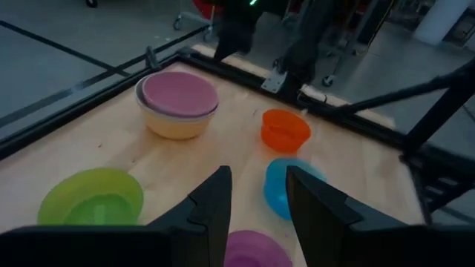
With respect to the fingers, the whitish bowl located at 173,124 is located on the left.
The axial distance from the jaws to the whitish bowl located at 173,124 is 335 mm.
